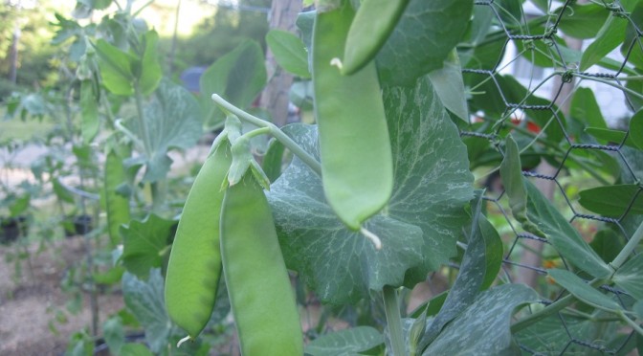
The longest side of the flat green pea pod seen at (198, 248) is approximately 7.2 cm.
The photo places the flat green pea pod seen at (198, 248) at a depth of 30.3 cm.
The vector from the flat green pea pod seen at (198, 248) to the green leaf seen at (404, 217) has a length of 8.4 cm.
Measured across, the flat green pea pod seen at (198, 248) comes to 1.7 cm.
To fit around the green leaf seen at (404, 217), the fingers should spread 8.3 cm.
